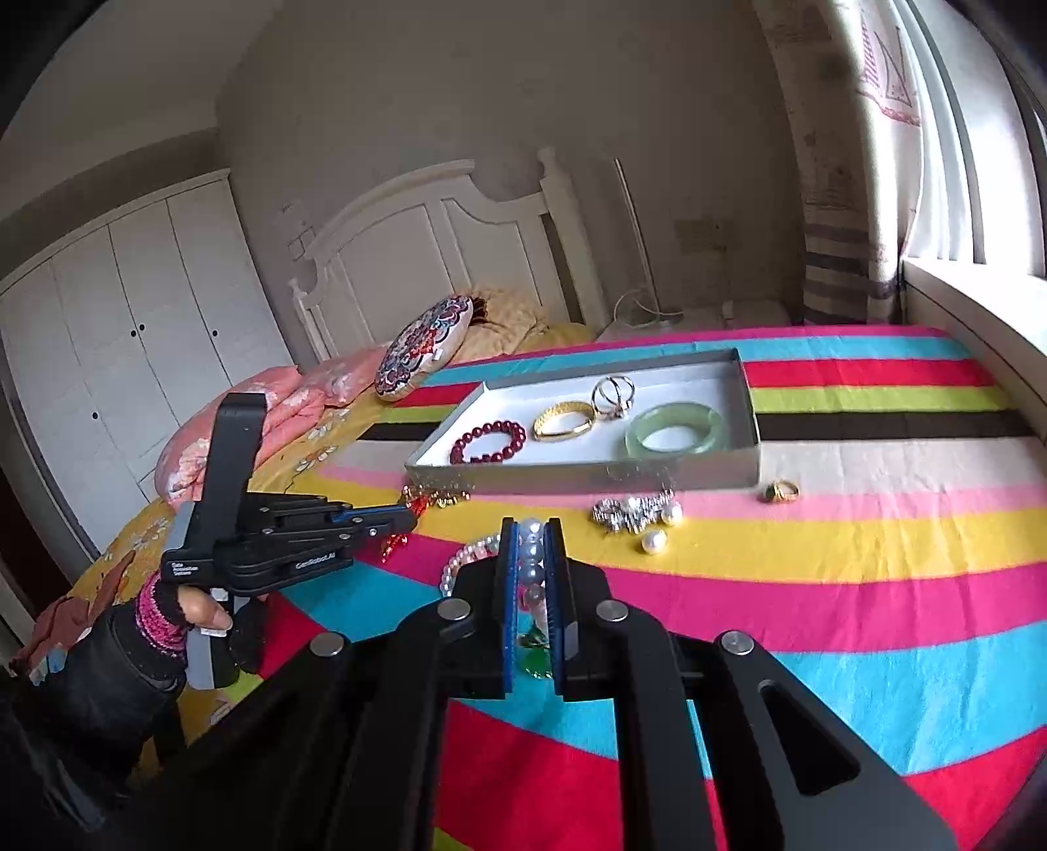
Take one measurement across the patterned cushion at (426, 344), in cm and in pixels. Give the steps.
True span ≈ 36.3 cm
Endpoints: (375, 387), (473, 306)
Span in the image = sqrt((473 - 375)^2 + (387 - 306)^2) = 127 px
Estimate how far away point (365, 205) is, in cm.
130.3
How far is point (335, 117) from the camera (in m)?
1.177
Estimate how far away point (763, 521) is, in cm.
21.1
